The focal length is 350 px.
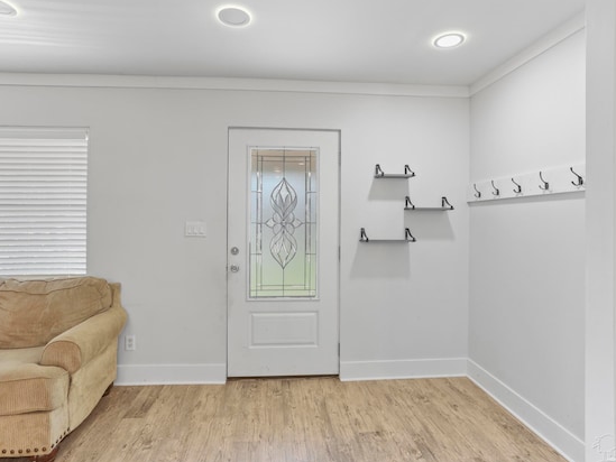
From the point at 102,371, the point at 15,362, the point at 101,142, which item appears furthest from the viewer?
the point at 101,142

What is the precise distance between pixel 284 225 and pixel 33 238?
77.5 inches

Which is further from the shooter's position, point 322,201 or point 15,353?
point 322,201

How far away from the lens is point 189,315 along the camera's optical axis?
2759 mm

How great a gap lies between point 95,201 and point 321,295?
1935mm

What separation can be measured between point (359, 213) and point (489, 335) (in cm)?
136

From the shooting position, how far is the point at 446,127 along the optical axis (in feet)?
9.76

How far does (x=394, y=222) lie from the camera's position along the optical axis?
292cm

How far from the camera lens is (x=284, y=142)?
9.38 feet

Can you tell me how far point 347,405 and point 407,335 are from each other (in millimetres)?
810

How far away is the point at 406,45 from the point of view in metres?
2.29

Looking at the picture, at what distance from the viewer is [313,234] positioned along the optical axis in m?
2.91

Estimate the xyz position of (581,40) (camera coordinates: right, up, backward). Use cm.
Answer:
(147, 102, -195)

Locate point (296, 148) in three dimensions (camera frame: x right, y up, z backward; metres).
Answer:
(-0.09, 0.67, -2.88)

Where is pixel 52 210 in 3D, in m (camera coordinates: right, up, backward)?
(-2.01, 0.16, -2.69)

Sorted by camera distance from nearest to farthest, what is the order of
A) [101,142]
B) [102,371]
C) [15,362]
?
1. [15,362]
2. [102,371]
3. [101,142]

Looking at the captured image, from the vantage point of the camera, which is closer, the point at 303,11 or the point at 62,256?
the point at 303,11

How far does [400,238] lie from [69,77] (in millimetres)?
2884

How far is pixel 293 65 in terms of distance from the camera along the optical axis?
2549 millimetres

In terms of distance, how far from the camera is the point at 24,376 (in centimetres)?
172

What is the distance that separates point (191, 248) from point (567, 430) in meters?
2.68

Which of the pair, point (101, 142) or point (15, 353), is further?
point (101, 142)

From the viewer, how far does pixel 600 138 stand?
4.29 ft
